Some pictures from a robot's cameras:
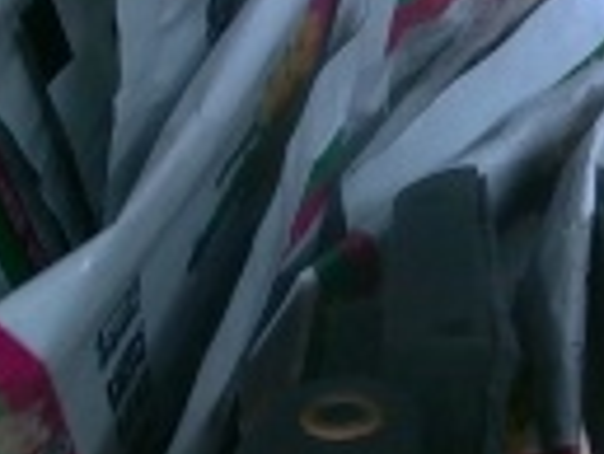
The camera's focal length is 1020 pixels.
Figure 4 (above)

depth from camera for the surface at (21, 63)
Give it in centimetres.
about 9.5 centimeters
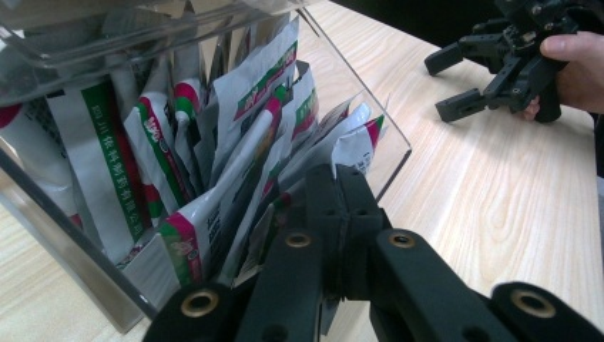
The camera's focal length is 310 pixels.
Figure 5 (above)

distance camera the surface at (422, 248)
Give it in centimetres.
about 6.7 centimeters
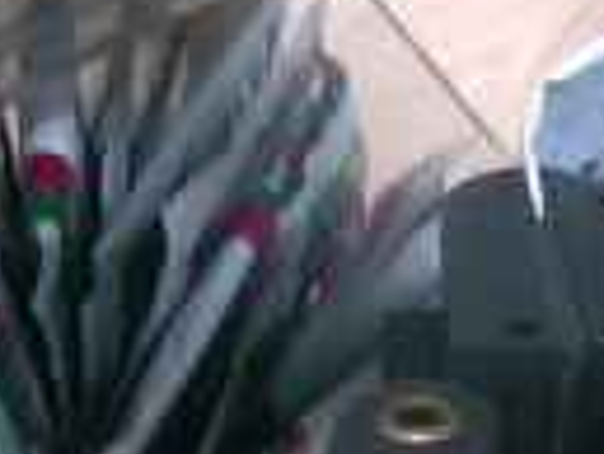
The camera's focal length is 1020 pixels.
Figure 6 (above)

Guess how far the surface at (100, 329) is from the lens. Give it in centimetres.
about 14.9 centimeters
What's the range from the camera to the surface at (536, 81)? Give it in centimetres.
about 36.7 centimeters
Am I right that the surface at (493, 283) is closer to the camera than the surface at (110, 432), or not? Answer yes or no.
yes
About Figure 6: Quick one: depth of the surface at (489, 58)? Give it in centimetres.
about 37.3 centimeters
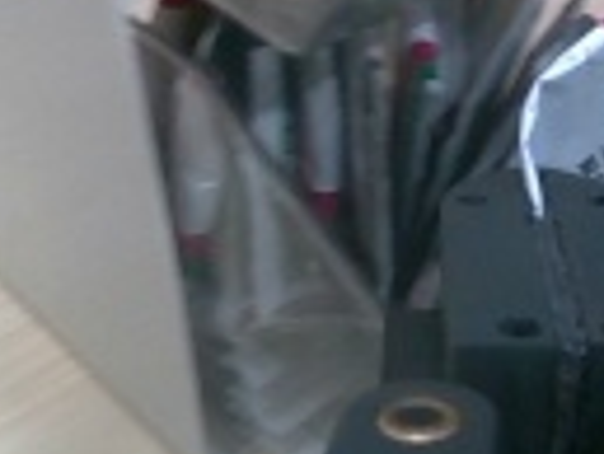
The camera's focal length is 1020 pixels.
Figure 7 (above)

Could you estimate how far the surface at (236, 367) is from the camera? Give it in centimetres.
about 24.4 centimeters
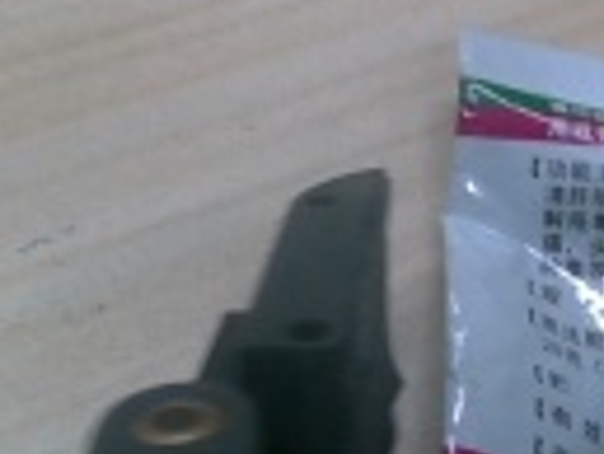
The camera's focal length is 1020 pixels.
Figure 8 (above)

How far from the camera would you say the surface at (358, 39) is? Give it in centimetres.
about 13.8 centimeters
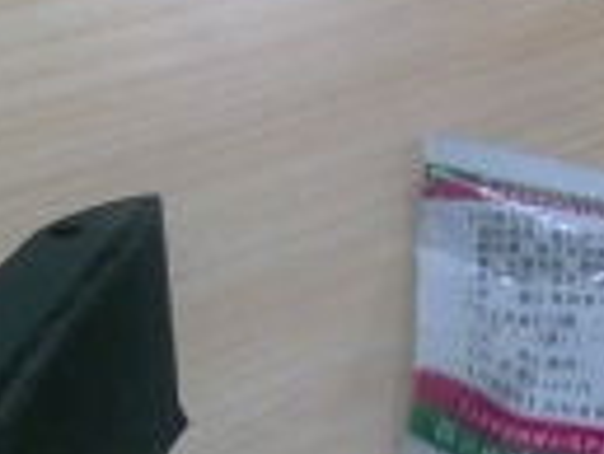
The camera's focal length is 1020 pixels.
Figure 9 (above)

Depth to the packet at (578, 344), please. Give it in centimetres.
about 18.1 centimeters
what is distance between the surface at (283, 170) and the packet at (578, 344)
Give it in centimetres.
about 6.9 centimeters
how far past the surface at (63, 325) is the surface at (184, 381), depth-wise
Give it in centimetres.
about 10.5 centimeters
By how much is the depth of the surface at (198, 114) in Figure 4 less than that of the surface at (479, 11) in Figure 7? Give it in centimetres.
13.0 centimeters
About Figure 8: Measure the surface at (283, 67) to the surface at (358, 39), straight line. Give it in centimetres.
about 1.1 centimeters
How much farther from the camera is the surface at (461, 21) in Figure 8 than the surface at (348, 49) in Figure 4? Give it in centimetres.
3.3 centimeters
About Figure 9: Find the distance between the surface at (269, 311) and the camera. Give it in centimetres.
about 19.1 centimeters
